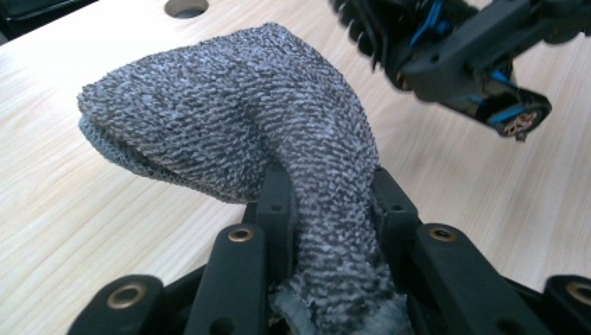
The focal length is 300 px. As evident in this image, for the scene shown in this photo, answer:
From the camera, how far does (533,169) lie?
0.244m

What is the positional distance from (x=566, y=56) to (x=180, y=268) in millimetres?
425

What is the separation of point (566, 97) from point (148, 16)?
43.7 cm

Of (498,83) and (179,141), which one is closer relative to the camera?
(179,141)

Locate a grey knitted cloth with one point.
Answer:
(230,126)

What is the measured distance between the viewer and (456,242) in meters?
0.067

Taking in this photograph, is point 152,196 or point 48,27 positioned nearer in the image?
point 152,196

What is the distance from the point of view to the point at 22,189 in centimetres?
22.0

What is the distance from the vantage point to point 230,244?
0.066 metres

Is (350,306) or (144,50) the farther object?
(144,50)

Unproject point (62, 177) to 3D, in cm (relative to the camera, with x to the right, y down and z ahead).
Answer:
(-17.6, 0.8, 22.6)

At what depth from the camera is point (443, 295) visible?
0.175 feet

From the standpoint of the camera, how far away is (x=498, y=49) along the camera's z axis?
10.1 centimetres

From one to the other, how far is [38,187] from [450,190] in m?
0.310

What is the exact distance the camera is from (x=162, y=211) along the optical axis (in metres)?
0.215

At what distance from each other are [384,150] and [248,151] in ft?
0.588

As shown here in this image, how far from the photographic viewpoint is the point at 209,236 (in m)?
0.208

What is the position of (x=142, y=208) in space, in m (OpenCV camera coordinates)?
(-0.110, 0.029, 0.216)
